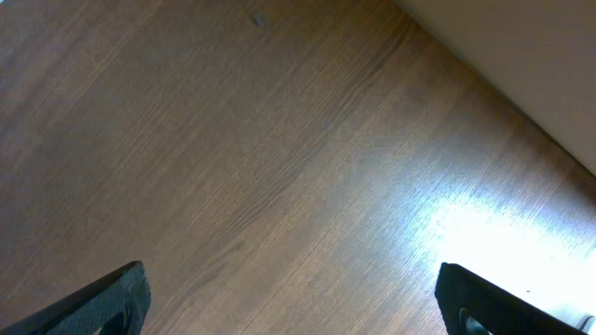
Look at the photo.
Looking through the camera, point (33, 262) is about 0.370 m away.
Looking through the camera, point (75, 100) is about 0.375 m away.
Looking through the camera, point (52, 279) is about 0.371 m away.
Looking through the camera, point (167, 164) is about 0.382 m away.
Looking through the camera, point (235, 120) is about 0.388 m away.
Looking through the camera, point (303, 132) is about 0.394 m away.
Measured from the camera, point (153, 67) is 0.382 m away.
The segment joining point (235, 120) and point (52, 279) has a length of 0.300 m.
